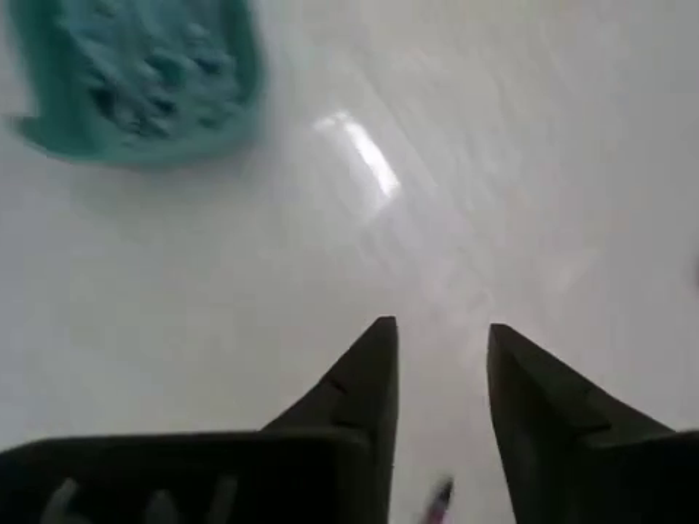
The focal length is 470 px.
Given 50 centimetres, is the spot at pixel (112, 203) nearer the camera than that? yep
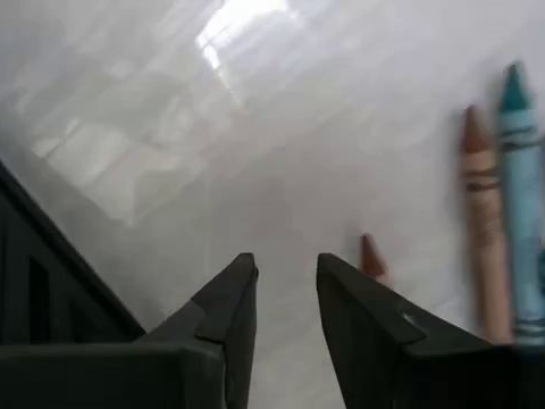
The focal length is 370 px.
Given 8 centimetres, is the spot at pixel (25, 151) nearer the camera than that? nope
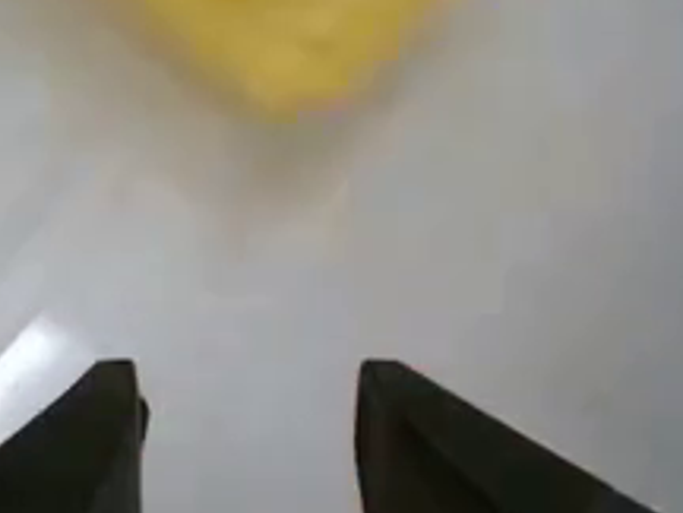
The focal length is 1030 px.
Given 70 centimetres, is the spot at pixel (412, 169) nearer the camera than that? yep
